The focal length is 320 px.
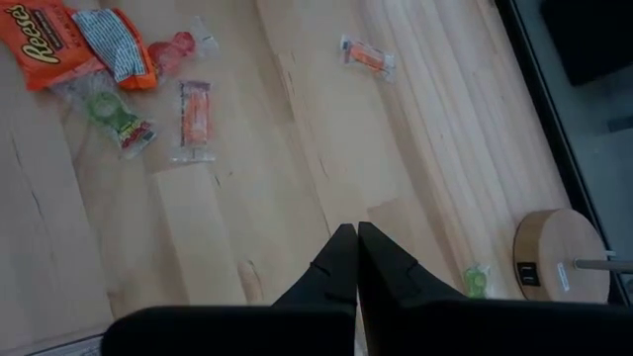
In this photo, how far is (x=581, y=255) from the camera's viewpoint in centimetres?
40.1

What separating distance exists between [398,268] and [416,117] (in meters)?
0.340

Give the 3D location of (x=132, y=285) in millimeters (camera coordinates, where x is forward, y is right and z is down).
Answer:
(239, -139, 79)

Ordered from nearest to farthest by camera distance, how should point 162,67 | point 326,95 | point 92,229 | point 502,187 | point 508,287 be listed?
point 92,229 → point 162,67 → point 326,95 → point 508,287 → point 502,187

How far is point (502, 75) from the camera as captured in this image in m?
0.466

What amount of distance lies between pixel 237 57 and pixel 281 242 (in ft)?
0.590

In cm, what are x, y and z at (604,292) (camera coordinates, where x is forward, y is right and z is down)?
(40.2, 36.1, 14.3)

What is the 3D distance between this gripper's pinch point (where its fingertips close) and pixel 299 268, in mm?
195

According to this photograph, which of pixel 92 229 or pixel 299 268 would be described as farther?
pixel 299 268

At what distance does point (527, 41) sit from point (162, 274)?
56.6 centimetres

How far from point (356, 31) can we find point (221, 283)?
30.6 centimetres

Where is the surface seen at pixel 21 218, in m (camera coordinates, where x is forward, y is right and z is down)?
(0.221, -0.206, 0.027)

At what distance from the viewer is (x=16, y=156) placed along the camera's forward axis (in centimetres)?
22.7

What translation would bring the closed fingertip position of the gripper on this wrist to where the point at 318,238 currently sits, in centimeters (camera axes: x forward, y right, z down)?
(19.6, -1.0, 3.8)

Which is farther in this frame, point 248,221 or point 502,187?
point 502,187

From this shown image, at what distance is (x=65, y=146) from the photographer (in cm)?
23.9

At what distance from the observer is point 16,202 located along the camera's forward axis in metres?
0.222

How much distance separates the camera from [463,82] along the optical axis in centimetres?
42.9

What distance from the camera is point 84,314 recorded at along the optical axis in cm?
22.4

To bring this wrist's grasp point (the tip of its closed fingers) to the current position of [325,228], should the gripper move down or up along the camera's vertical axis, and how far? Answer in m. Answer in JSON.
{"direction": "down", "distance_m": 0.029}

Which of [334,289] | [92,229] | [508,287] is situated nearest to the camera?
[334,289]

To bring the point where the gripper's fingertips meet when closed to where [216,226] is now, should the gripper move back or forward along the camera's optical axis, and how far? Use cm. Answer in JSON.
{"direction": "forward", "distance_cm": 16.1}

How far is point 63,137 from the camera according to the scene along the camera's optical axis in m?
0.240

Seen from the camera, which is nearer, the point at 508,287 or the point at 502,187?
the point at 508,287

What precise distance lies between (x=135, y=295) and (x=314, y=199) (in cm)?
16.5

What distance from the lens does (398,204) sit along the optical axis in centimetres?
34.8

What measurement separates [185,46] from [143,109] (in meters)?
0.069
